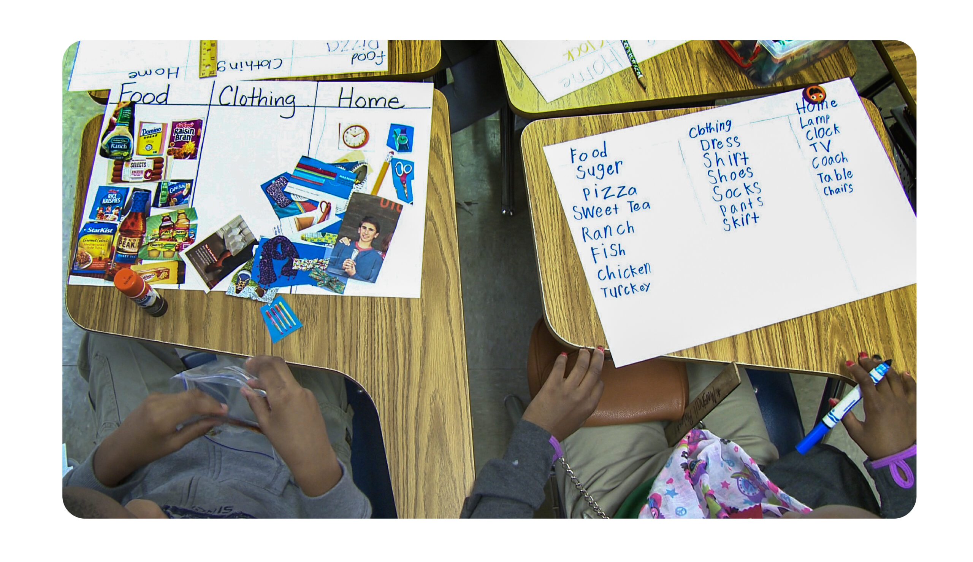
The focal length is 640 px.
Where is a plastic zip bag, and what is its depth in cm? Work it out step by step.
Location: (228, 394)
Edge pixels: (202, 364), (274, 458)
Apparent span = sqrt((274 - 202)^2 + (458 - 364)^2) = 118 px
Physical span ≈ 13.0 cm
Depth = focal length * physical span / apparent span = 640 * 13.0 / 118 = 70.5 cm
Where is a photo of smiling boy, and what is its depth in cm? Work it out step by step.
Location: (363, 238)
Edge pixels: (347, 277), (379, 197)
Apparent span = sqrt((379 - 347)^2 + (277 - 197)^2) = 86 px
Physical span ≈ 9.5 cm
Depth = focal length * physical span / apparent span = 640 * 9.5 / 86 = 70.7 cm
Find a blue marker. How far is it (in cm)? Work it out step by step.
Location: (841, 409)
Edge pixels: (798, 451), (891, 359)
Apparent span = sqrt((891 - 798)^2 + (451 - 359)^2) = 131 px
Physical span ≈ 14.0 cm
Depth = focal length * physical span / apparent span = 640 * 14.0 / 131 = 68.4 cm
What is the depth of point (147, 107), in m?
0.759
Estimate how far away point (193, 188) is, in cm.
72.6
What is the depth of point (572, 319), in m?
0.696
